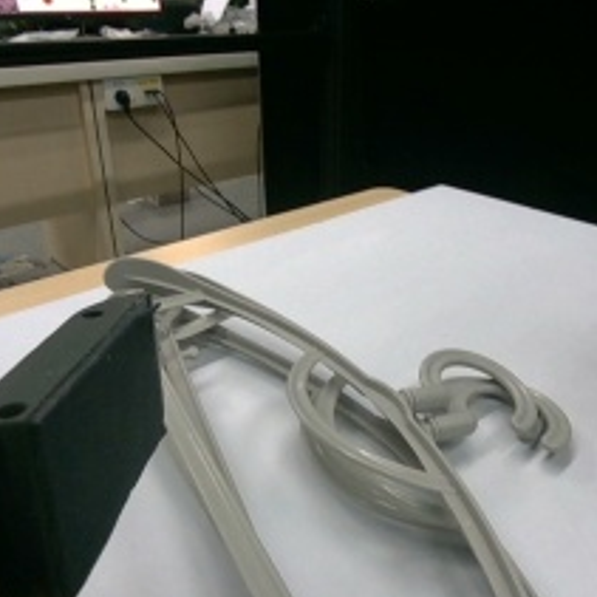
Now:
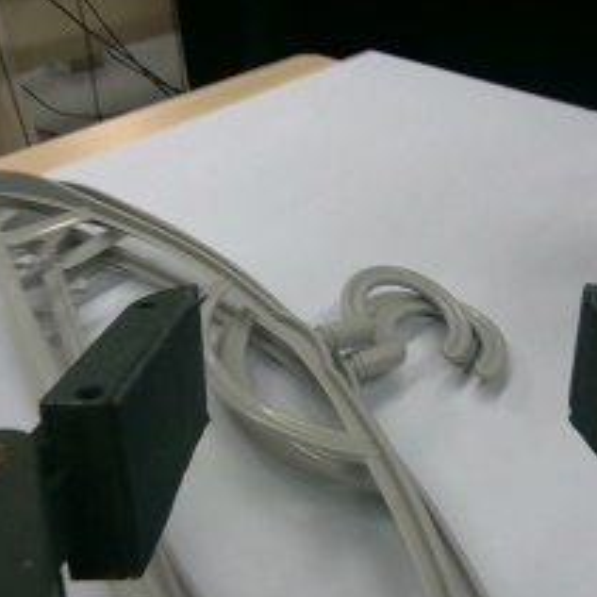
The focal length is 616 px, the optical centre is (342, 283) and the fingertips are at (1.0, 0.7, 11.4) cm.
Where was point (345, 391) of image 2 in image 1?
[424, 438]
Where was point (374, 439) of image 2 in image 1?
[452, 479]
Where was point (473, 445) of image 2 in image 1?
[543, 509]
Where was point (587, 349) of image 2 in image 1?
out of view
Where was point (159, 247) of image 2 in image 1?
[259, 325]
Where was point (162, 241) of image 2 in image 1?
[262, 319]
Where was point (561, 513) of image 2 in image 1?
out of view
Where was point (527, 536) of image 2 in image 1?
[596, 589]
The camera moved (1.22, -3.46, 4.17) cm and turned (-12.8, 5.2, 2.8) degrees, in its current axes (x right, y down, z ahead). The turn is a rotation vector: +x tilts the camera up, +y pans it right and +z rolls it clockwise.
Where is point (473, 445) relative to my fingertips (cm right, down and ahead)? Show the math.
Same point in image 1: (543, 509)
Lens distortion: small
Without the rotation = (543, 509) rotated by (12.8, -5.2, -2.8) degrees = (481, 351)
Shift in y = 351 - 445 = -94 px
Pixels from centre = 351 - 283 = 68 px
Depth = (focal length * move down - pixels from centre * move ahead) / shift = (616 * (-3.46) - 68 * 4.17) / (-94) = (-2131.36 - 283.56) / (-94) = -2414.92 / (-94) = 25.7 cm
Right of the camera = (x - centre x) * depth / focal length = (473 - 342) * 25.7 / 616 = 5.5 cm
Down from the camera = (y - centre y) * depth / focal length = (445 - 283) * 25.7 / 616 = 6.8 cm
Offset = (right, down, depth) - fingertips = (5.5, 6.8, 25.7) - (1.0, 0.7, 11.4) = (4.5, 6.1, 14.3) cm
If I closed now, would that point be between the fingertips? no
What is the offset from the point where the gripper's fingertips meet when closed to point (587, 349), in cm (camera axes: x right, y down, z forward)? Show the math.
Same point in image 1: out of view, so can't triangulate
Estimated depth ~ 10.0 cm
Right of the camera = (x - centre x) * depth / focal length = (587 - 342) * 10.0 / 616 = 4.0 cm
Down from the camera = (y - centre y) * depth / focal length = (349 - 283) * 10.0 / 616 = 1.1 cm
Offset = (right, down, depth) - fingertips = (4.0, 1.1, 10.0) - (1.0, 0.7, 11.4) = (3.0, 0.4, -1.4) cm
If I closed now, would that point be between the fingertips? maybe
